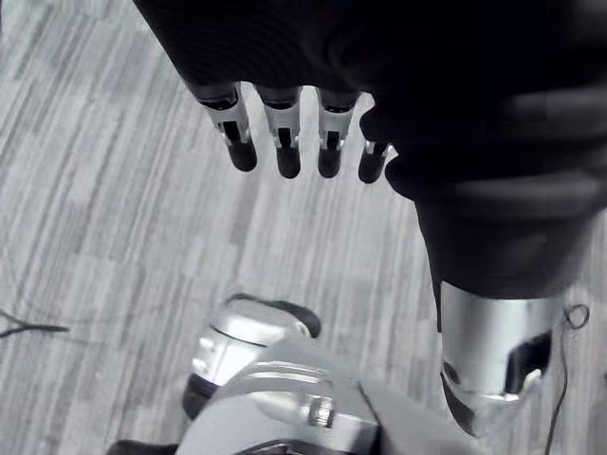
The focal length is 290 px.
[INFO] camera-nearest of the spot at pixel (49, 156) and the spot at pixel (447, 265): The spot at pixel (447, 265).
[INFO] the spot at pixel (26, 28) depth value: 58cm.
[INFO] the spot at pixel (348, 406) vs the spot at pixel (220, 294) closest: The spot at pixel (348, 406).
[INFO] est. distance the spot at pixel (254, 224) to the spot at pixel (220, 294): 16cm.
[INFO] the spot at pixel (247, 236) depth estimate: 62cm.
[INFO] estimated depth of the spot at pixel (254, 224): 63cm.
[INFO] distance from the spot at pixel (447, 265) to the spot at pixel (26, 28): 92cm.
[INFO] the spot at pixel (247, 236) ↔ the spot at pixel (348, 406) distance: 46cm.
